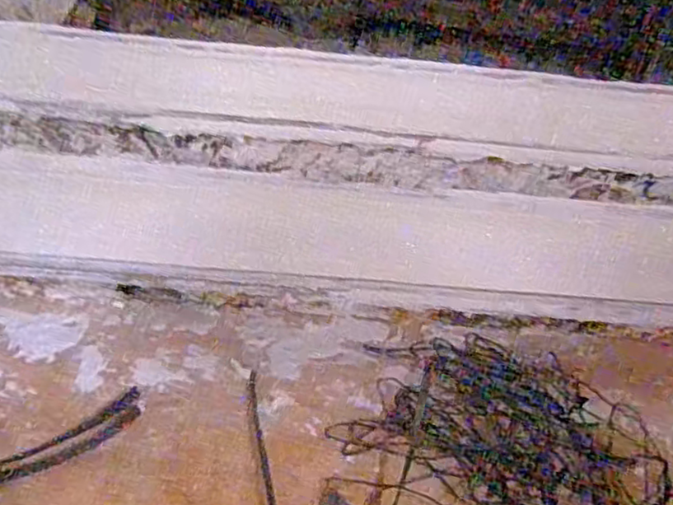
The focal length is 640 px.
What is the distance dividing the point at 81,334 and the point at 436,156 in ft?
1.11

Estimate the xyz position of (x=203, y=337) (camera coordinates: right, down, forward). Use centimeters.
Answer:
(-9.8, 6.4, 47.7)

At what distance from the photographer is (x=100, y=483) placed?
38.6 cm

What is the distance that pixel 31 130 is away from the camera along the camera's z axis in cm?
61.4

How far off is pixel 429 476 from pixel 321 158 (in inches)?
12.50

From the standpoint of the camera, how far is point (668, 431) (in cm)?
44.4

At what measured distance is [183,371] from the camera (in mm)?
453

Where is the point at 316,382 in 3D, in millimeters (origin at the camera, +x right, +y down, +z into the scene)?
(-14, 94, 455)

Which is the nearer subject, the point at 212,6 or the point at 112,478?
the point at 112,478

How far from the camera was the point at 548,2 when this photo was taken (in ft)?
4.78

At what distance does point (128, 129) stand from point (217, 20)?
95.6 centimetres

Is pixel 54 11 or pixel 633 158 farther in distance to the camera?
pixel 54 11

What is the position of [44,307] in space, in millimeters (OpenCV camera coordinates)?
(-217, 43, 488)

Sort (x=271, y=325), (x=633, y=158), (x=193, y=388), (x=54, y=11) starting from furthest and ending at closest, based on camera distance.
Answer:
(x=54, y=11), (x=633, y=158), (x=271, y=325), (x=193, y=388)

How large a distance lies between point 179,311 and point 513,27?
1.25 meters

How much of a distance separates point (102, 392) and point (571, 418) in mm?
322

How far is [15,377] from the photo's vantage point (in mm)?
445

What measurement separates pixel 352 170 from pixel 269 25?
0.97m

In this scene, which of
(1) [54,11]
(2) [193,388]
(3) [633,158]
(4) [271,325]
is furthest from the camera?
(1) [54,11]

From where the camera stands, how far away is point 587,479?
40.5cm

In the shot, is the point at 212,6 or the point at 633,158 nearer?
the point at 633,158

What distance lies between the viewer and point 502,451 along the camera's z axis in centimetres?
41.7

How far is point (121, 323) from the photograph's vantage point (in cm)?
48.2
